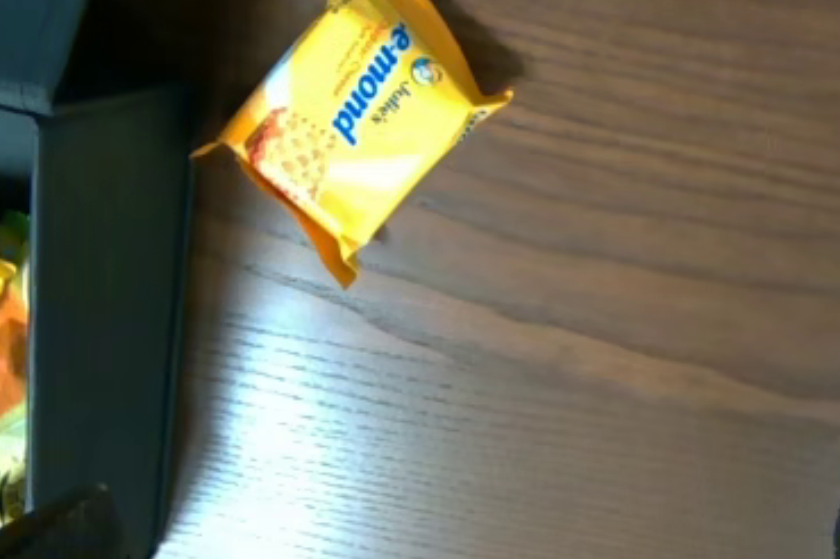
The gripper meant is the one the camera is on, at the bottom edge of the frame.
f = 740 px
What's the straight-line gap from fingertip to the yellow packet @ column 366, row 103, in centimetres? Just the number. 13
